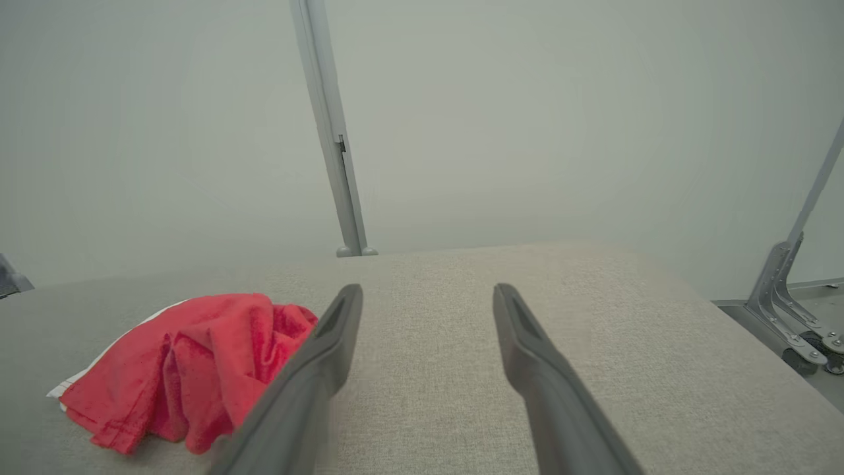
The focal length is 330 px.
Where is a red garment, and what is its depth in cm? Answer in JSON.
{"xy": [182, 375], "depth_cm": 20.0}
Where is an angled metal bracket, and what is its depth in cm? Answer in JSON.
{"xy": [783, 301], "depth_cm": 71.6}
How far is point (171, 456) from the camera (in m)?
0.227
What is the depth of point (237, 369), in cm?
17.1
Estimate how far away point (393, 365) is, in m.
0.285
